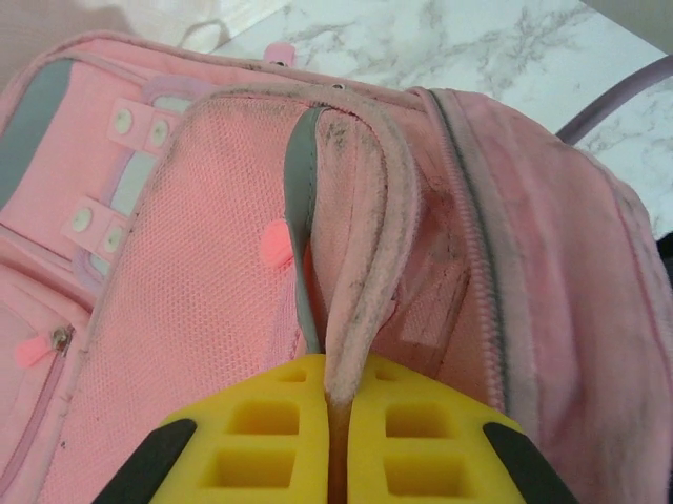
Q: Let me check the distance from the point at (248, 152) to the point at (273, 482). In mm, please.
A: ~92 millimetres
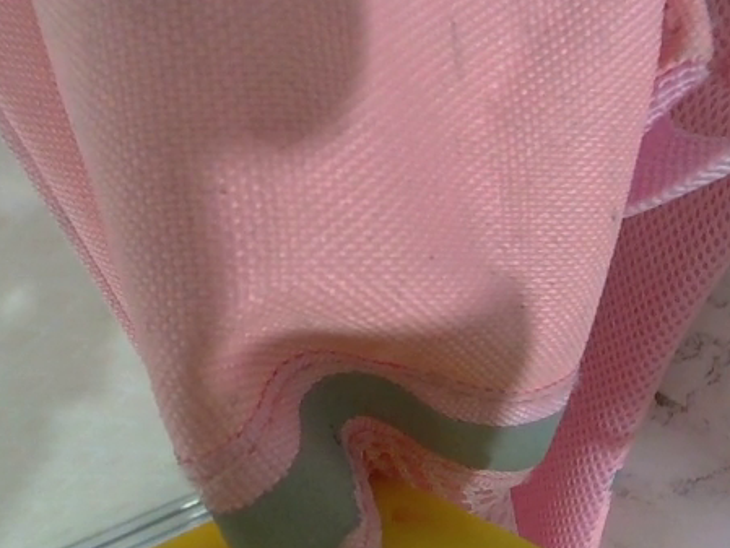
Q: Let me check the distance from the point at (13, 322) to the point at (265, 168). In mm, please.
A: ~522 millimetres
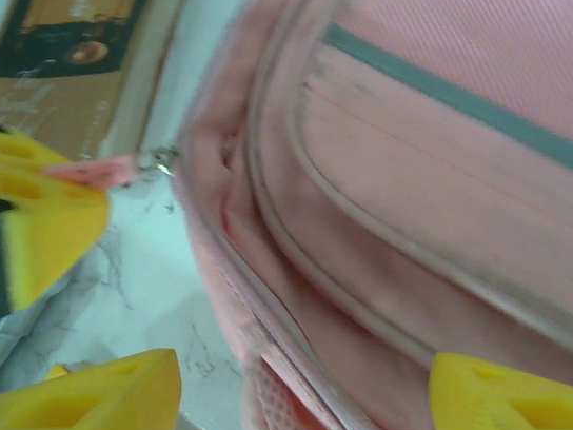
Q: Let me check the distance from the point at (389, 56) to the point at (206, 53). In mm, please.
A: ~150 millimetres
